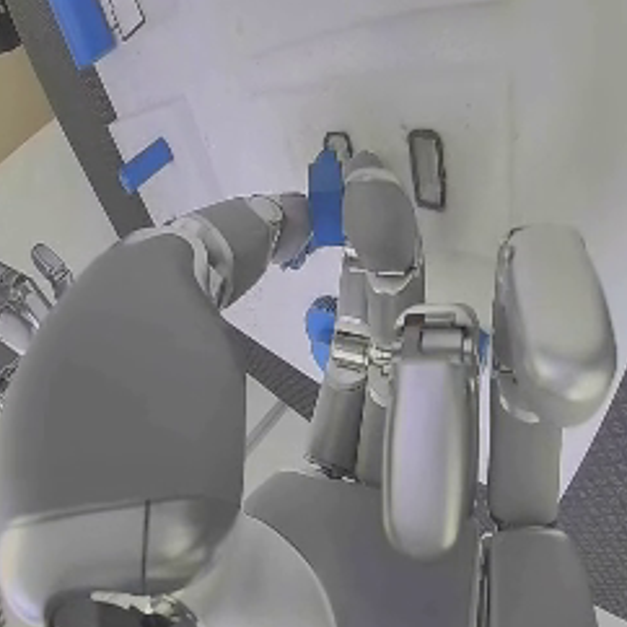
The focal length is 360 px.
Which is farther out, the surface at (547,55) or the surface at (457,239)? Answer: the surface at (457,239)
What's the 3D distance the surface at (182,94) to the surface at (465,148)? Roughly is fine. Answer: roughly 16 centimetres
what's the real distance the surface at (547,55) to the surface at (480,136)
Roughly is fine. Answer: roughly 3 centimetres
Which lies at the greater depth: the surface at (550,94) or the surface at (465,148)? Answer: the surface at (465,148)
What's the distance to the surface at (480,136) from the camera position? Roughly is fine. Answer: roughly 9 centimetres
Could you estimate how far the surface at (550,107) is from the camera? Roughly is fine. Answer: roughly 7 centimetres
I'm wondering how far the surface at (550,94) is from the surface at (457,239). Roughly is fine. Answer: roughly 5 centimetres
